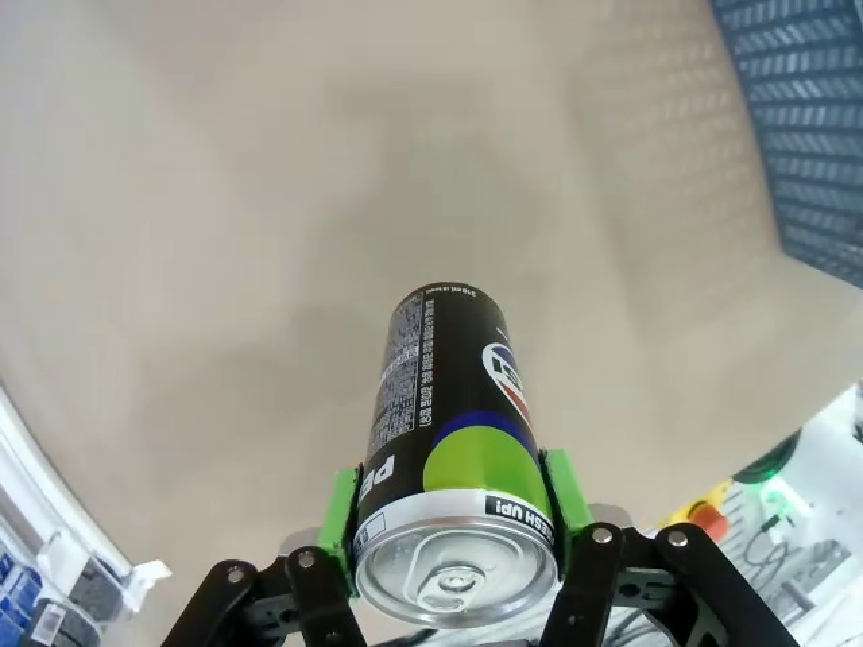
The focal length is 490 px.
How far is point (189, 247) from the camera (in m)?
0.246
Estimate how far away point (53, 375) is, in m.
0.254
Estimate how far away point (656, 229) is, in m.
0.281
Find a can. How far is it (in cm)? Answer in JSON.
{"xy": [453, 539], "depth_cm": 10.2}
